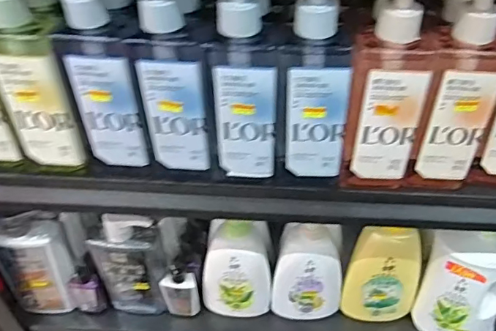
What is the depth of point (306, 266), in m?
0.733
